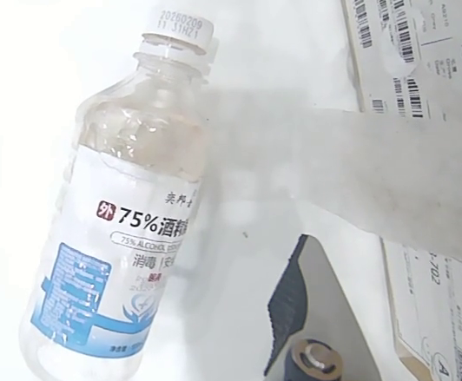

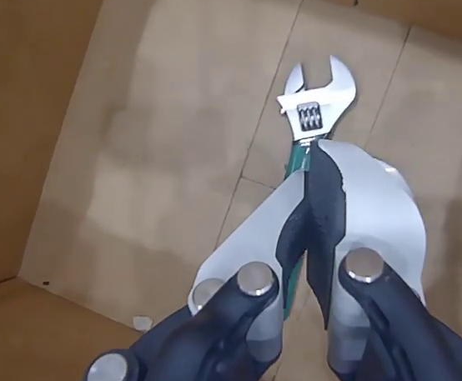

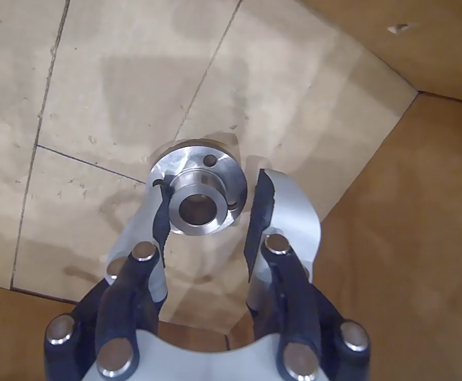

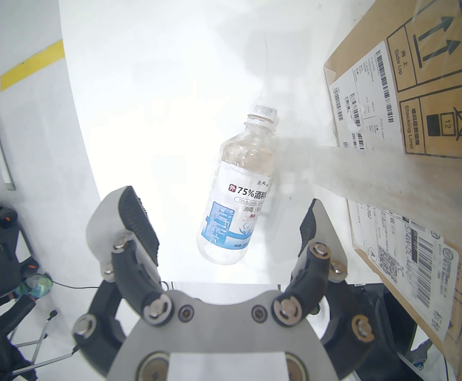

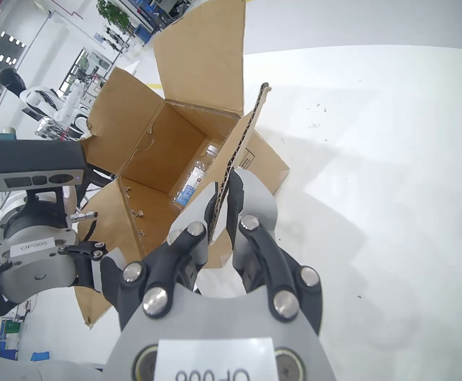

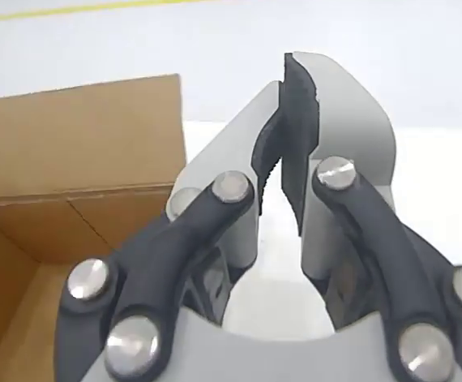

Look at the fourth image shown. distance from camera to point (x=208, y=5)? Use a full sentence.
The camera sees point (x=208, y=5) at a depth of 18.5 cm.
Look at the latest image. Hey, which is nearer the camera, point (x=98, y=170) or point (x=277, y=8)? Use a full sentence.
Out of point (x=98, y=170) and point (x=277, y=8), closest to the camera is point (x=98, y=170).
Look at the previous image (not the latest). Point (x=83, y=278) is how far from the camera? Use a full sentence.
From the look of it, point (x=83, y=278) is 16.3 cm from the camera.
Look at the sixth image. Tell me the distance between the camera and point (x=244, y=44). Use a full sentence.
Point (x=244, y=44) is at a depth of 195.8 cm.
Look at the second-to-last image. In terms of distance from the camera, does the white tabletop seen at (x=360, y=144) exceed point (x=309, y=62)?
No
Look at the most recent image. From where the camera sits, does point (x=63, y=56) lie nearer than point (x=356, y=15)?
No
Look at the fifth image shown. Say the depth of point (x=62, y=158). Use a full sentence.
The picture puts point (x=62, y=158) at a depth of 14.2 cm.
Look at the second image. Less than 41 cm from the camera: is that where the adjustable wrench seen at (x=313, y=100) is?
Yes
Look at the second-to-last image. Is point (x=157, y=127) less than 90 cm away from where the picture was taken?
Yes
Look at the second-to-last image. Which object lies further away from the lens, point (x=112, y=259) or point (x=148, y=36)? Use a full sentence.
Depth comparison of point (x=112, y=259) and point (x=148, y=36): the farther is point (x=148, y=36).
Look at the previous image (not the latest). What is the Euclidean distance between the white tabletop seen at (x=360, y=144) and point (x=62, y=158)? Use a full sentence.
The 3D distance between the white tabletop seen at (x=360, y=144) and point (x=62, y=158) comes to 37.3 cm.
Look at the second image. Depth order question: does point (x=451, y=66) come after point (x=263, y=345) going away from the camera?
Yes
